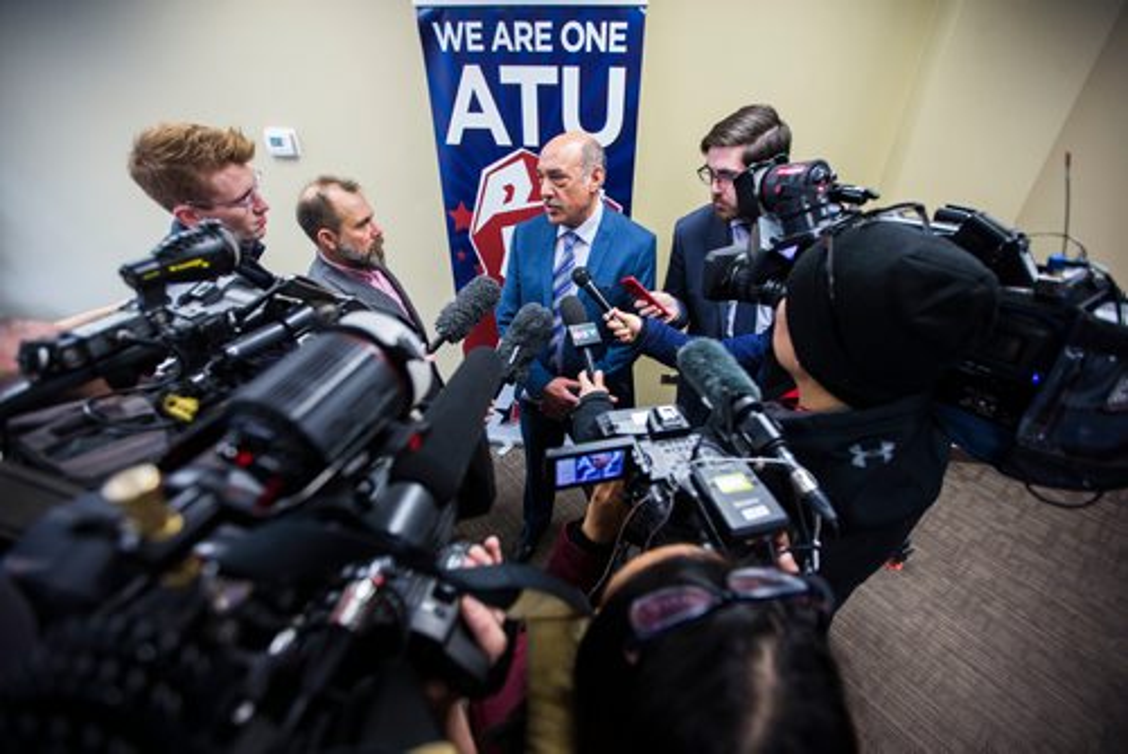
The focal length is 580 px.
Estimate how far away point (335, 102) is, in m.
2.289
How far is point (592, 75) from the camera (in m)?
1.995
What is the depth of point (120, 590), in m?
0.523
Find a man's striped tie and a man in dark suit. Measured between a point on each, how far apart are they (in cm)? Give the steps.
Man's striped tie: pixel (560, 292), depth ~ 196.8 cm
Man in dark suit: pixel (551, 281), depth ~ 195.2 cm
Difference across the image ~ 4.7 cm
Depth difference = 196.8 - 195.2 = 1.6 cm
Straight-line distance = sqrt(difference across the image**2 + depth difference**2) = sqrt(4.7**2 + 1.6**2) = 5.0 cm
